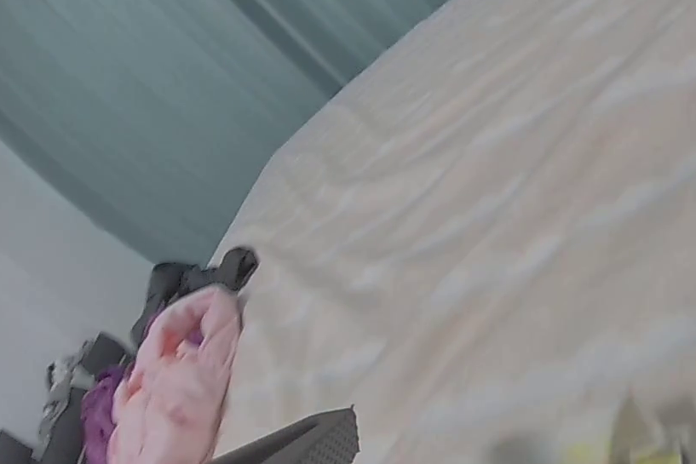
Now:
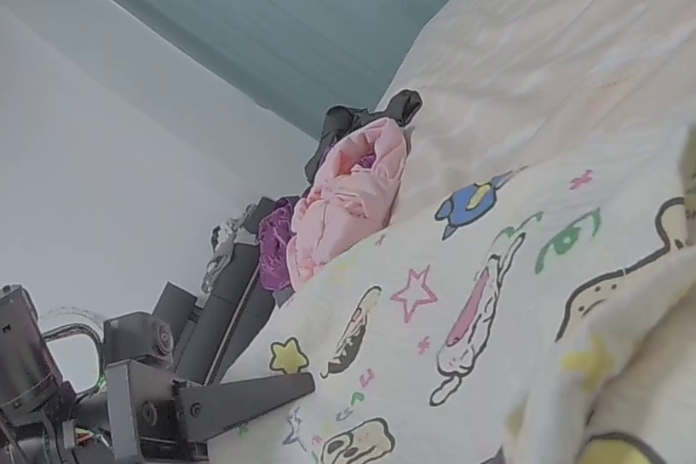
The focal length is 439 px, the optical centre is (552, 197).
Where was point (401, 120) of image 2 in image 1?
[234, 285]
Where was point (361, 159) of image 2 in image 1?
[188, 336]
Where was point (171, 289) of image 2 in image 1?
[5, 437]
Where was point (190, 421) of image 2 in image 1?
moved
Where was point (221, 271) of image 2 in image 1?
[57, 418]
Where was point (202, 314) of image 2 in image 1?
out of view
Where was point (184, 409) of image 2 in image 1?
moved
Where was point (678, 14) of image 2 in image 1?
[536, 225]
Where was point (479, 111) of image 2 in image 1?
[313, 305]
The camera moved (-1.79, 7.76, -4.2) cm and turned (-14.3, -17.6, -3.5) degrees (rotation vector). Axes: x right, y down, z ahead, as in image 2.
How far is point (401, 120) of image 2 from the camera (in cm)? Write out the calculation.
Match in image 1: (234, 285)
Lens distortion: too large to triangulate
Depth by eye ≈ 72.0 cm
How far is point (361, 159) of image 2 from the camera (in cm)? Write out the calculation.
Match in image 1: (188, 336)
Lens distortion: too large to triangulate
Depth by eye ≈ 62.2 cm
